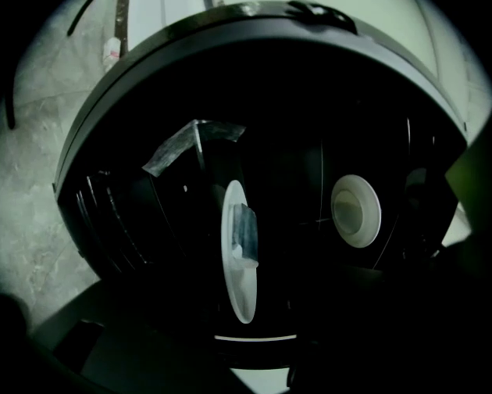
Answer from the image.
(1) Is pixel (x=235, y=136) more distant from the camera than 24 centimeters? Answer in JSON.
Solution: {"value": false}
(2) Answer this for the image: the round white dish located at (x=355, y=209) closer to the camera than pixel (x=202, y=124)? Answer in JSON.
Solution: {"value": false}
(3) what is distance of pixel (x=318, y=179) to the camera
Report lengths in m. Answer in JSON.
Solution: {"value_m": 0.283}
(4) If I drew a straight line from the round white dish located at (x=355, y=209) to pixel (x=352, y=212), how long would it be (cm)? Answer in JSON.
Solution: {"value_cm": 0.9}
